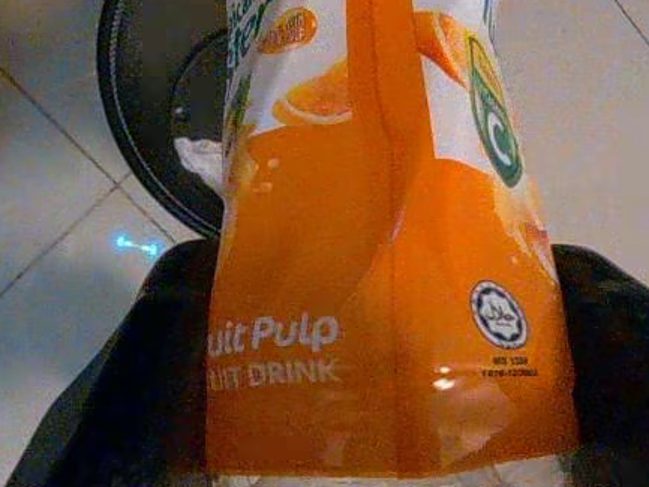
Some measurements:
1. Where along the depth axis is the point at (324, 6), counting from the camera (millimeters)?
Maybe 83mm.
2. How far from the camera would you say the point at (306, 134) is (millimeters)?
Close to 75mm.
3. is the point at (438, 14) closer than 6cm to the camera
No
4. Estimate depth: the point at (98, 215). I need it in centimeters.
Around 59.3cm.
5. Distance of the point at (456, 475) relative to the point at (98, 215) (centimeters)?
Just about 58.2cm.
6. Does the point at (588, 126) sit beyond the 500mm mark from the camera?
Yes
